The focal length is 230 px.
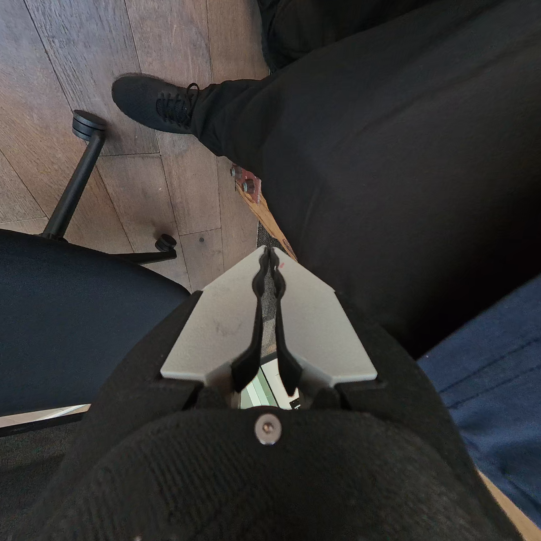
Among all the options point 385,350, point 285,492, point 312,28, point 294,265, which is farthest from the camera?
point 312,28

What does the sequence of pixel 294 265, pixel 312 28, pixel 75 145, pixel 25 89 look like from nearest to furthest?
pixel 294 265, pixel 312 28, pixel 25 89, pixel 75 145

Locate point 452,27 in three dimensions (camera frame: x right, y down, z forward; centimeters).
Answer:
(10.8, -14.4, 13.5)

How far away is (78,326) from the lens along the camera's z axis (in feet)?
1.230

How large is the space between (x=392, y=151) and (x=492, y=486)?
29.7 cm

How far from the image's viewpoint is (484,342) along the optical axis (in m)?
0.099

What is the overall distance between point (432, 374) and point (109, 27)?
0.778 m

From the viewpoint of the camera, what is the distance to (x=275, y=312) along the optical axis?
1685 mm

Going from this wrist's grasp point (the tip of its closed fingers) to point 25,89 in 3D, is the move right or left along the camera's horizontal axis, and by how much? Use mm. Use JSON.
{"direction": "left", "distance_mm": 512}

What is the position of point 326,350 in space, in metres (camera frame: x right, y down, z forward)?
(0.018, 0.025, 0.071)

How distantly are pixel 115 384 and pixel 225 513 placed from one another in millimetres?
43

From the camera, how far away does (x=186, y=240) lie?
0.900 meters

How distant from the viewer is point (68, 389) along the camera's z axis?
0.466 m

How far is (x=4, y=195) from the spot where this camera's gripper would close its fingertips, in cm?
80.8

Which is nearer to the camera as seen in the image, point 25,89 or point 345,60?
point 345,60

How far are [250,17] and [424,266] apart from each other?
74.9 centimetres

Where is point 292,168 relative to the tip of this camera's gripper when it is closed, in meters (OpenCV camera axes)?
(0.023, -0.091, 0.084)

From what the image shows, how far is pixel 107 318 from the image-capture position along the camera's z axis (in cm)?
39.2

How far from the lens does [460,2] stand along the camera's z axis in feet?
0.449

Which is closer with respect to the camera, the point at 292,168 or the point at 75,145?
the point at 292,168

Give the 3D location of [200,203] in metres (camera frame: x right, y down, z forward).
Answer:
(-0.254, -0.241, 0.822)

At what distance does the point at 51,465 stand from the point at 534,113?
85.2 centimetres

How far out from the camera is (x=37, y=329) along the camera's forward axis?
0.344 metres

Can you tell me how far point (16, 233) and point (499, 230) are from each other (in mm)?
490

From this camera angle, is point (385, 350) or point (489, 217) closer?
point (385, 350)

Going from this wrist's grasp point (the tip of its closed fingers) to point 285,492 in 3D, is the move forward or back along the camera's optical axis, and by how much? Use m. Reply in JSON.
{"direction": "back", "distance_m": 0.111}

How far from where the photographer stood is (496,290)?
117 mm
